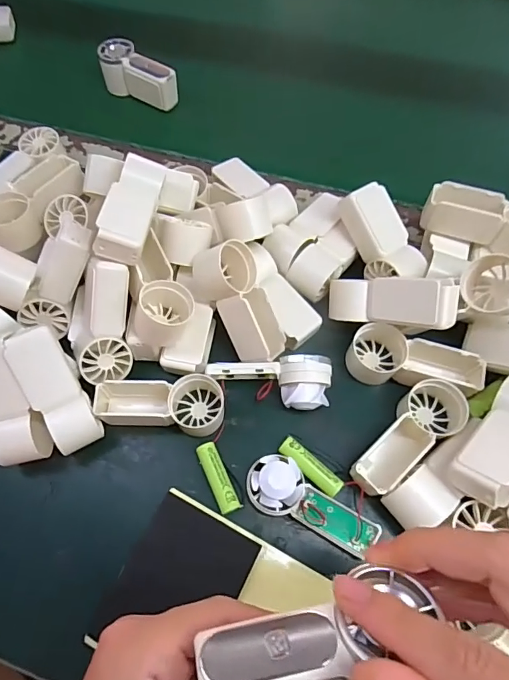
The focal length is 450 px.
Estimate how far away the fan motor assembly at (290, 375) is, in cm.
34.7
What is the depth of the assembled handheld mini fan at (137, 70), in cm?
51.6
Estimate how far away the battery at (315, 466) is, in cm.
32.8
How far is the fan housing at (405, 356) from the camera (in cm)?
34.6
